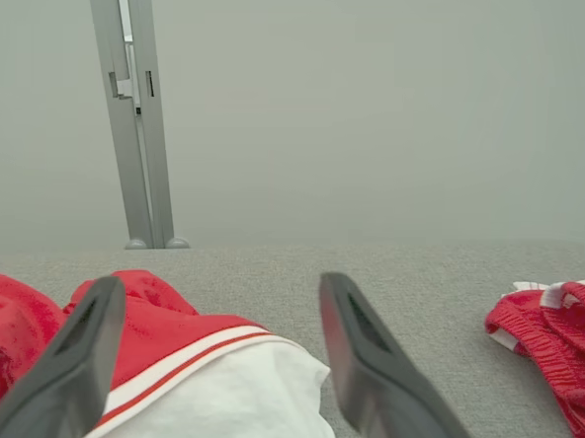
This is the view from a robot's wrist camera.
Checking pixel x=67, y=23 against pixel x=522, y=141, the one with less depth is pixel x=67, y=23.
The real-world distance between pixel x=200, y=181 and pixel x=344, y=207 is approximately 228 mm.
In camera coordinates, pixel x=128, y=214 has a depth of 756 mm.
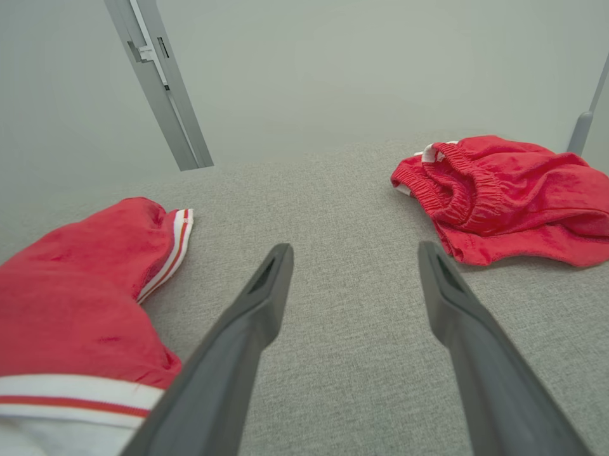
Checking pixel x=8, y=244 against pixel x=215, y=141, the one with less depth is pixel x=8, y=244.
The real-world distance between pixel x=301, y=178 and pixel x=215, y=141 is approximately 427 mm.
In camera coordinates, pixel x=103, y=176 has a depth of 735 mm.
